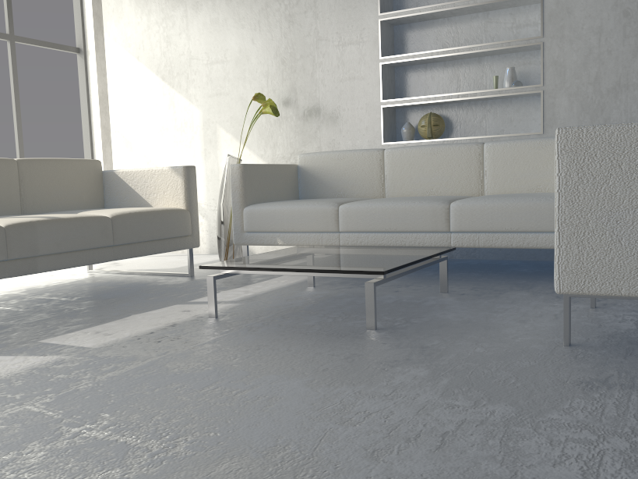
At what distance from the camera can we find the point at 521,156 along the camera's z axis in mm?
3596

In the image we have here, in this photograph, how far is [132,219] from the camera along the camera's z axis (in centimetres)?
326

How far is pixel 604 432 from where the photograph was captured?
1.27 metres

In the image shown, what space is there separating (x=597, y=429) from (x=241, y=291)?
2.03m

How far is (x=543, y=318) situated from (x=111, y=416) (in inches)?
57.4

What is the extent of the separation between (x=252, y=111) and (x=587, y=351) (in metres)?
3.21

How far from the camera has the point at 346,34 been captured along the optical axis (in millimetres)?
4252

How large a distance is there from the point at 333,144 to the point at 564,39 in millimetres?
1447

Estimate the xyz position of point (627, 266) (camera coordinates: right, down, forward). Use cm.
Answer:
(78, 7, 177)

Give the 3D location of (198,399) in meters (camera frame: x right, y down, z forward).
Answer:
(-0.27, 0.36, 1.54)

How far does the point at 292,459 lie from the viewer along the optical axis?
1190 mm

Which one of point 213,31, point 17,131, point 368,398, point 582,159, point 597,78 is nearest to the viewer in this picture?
point 368,398

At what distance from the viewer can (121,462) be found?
1.20m

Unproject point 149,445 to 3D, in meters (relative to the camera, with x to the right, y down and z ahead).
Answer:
(-0.32, 0.39, 1.28)

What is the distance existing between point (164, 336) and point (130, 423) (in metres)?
0.83

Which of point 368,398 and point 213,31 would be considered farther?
point 213,31

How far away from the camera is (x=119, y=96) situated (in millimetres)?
5146

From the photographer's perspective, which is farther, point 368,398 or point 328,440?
point 368,398

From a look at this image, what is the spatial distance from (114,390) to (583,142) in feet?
4.35

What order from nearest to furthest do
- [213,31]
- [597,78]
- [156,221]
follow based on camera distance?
[156,221], [597,78], [213,31]

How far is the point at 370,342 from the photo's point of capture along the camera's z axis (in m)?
2.05

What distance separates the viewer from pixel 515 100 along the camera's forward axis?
4027 mm
